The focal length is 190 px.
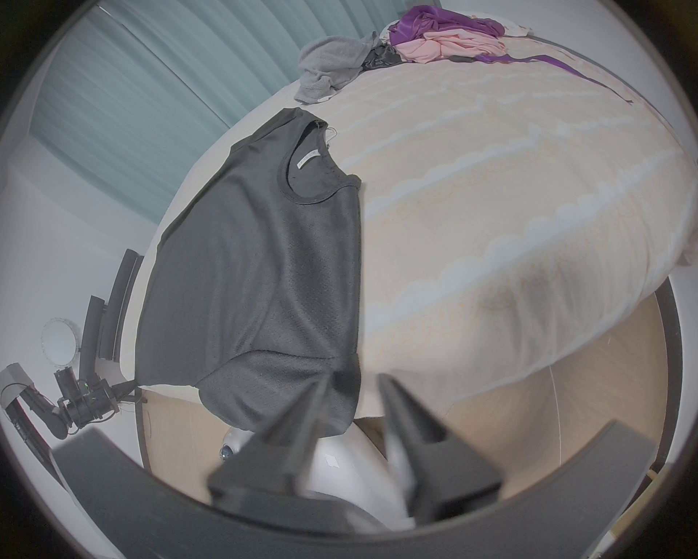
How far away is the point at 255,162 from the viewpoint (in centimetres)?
27.7

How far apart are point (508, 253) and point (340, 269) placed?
0.340 ft

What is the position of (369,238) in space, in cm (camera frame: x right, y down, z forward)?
(1.5, -2.8, 12.6)

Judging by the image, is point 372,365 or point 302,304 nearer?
point 372,365

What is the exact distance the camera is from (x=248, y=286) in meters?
0.19

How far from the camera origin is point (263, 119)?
462mm

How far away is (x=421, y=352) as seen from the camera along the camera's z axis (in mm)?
92

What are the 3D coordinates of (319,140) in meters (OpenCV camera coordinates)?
(-0.038, -0.182, 0.211)

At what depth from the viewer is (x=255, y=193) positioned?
22.1 centimetres

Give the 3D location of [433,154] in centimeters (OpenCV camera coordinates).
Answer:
(7.0, -10.3, 12.9)

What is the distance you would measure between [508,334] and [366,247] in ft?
0.32

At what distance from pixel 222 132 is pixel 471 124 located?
73.26 inches

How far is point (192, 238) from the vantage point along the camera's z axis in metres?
0.35

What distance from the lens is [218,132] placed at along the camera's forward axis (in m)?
1.10

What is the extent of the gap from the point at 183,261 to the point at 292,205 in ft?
1.15

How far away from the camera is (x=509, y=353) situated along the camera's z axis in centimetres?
7.6

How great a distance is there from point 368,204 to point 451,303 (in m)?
0.09

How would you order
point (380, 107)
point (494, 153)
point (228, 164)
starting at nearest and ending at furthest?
point (494, 153), point (380, 107), point (228, 164)

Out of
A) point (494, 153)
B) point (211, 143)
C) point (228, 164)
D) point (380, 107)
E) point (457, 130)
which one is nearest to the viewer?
point (494, 153)

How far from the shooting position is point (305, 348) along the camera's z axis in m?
0.14

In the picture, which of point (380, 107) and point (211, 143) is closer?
point (380, 107)

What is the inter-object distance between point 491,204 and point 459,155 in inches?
2.14
